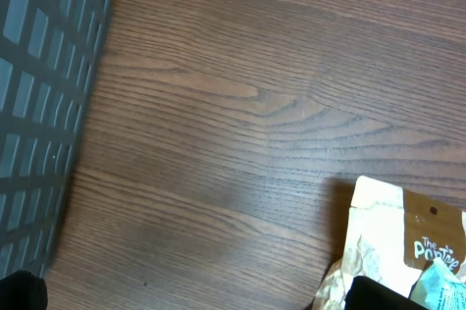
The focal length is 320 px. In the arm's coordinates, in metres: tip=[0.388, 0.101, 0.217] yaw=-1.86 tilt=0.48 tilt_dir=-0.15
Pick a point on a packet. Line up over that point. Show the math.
Packet: at (451, 298)
Going straight down, the gripper lands at: (206, 215)
Error right in the image ≈ 0.186 m
Error up in the image ≈ -0.052 m
Image right, in the arm's axes = (cos(yaw), sin(yaw)) = (cos(-1.86), sin(-1.86)) = (-0.285, -0.958)
Image up, in the arm's axes = (-sin(yaw), cos(yaw)) = (0.958, -0.285)
Move = error right × image right + error up × image up = 0.186 × (-0.285, -0.958) + (-0.052) × (0.958, -0.285) = (-0.103, -0.163) m
New position = tip + move = (0.388, 0.101) + (-0.103, -0.163) = (0.285, -0.062) m
Length of the move = √((-0.103)² + (-0.163)²) = 0.193 m
Lined up before the move (within 0.02 m)? 0.193 ≥ 0.02, so no
